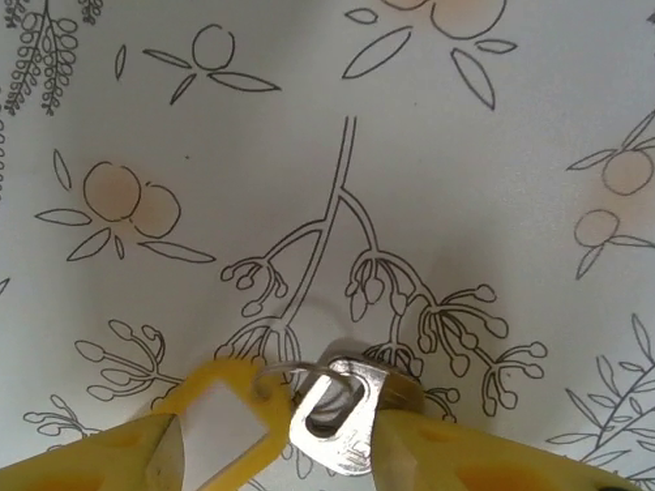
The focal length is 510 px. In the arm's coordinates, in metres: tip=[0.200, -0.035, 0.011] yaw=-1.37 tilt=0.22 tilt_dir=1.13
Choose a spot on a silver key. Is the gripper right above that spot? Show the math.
Silver key: at (339, 421)
Spot straight below the gripper: (282, 423)
Offset right in the image ≈ 0.011 m
Offset up in the image ≈ 0.002 m
Image right, in the arm's axes = (cos(yaw), sin(yaw)) = (cos(-1.37), sin(-1.37)) = (0.199, -0.980)
Image up, in the arm's axes = (-sin(yaw), cos(yaw)) = (0.980, 0.199)
Move = offset right × image right + offset up × image up = 0.011 × (0.199, -0.980) + 0.002 × (0.980, 0.199) = (0.004, -0.010) m
Goal = tip + move = (0.200, -0.035) + (0.004, -0.010) = (0.204, -0.045) m
Distance to move = √(0.004² + (-0.010)²) = 0.011 m
Lined up (within 0.02 m)? 0.011 < 0.02, so yes
